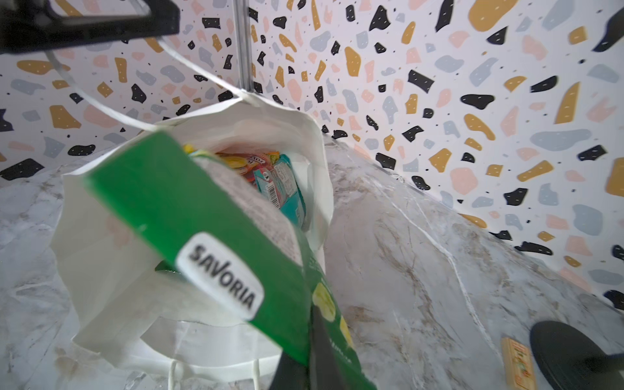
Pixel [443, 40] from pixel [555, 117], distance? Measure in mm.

around 214 mm

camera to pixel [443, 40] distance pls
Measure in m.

around 0.392 m

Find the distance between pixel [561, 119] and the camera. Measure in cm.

around 34.7 cm

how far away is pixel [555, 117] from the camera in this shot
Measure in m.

around 0.351 m

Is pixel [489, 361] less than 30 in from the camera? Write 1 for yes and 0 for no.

1

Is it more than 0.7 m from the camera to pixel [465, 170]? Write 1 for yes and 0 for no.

0

